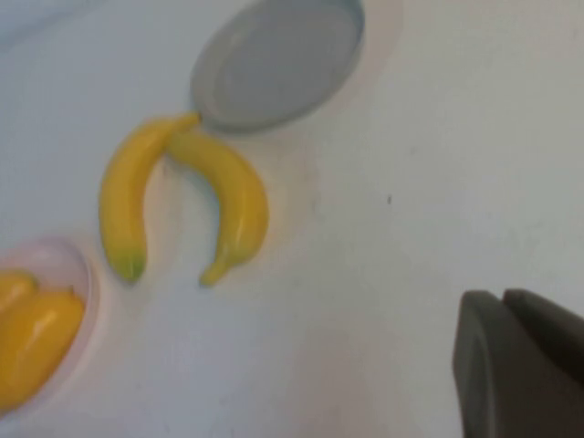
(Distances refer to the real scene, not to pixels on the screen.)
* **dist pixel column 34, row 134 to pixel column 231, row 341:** 45 centimeters.
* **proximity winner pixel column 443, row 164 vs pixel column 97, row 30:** Pixel column 443, row 164.
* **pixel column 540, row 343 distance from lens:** 9 centimeters.
